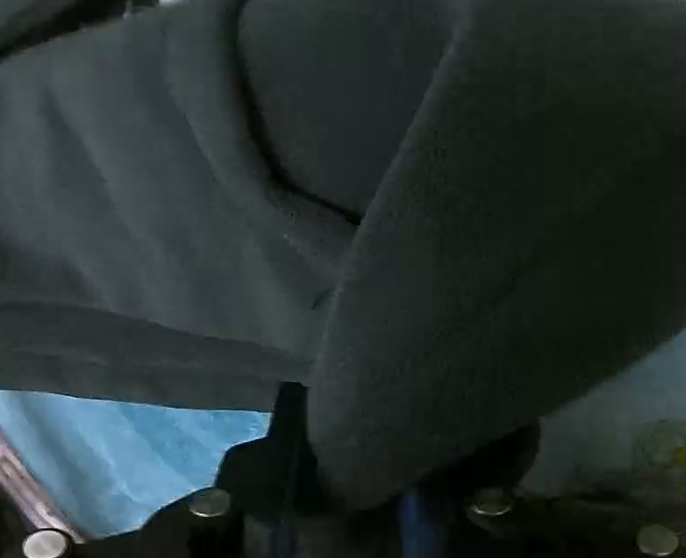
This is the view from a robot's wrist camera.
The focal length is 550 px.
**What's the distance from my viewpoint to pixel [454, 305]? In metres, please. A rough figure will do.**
0.08 metres

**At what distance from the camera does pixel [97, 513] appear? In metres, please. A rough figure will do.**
0.42 metres

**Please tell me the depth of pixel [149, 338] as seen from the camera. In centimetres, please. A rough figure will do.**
15 centimetres

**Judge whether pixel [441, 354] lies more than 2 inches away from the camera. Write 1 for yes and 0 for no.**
1

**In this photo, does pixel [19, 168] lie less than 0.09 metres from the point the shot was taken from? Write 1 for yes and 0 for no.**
0

